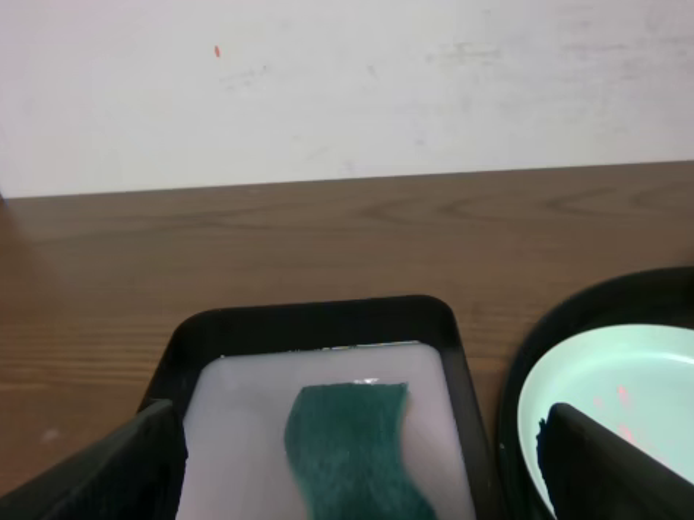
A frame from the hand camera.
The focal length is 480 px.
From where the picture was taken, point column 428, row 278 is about 42 centimeters away.
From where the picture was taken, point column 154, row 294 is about 44 centimeters away.
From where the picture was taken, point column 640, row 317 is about 34 centimeters away.
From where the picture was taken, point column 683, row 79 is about 52 centimeters away.
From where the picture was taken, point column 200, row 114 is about 58 centimeters away.
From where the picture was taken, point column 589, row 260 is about 41 centimeters away.
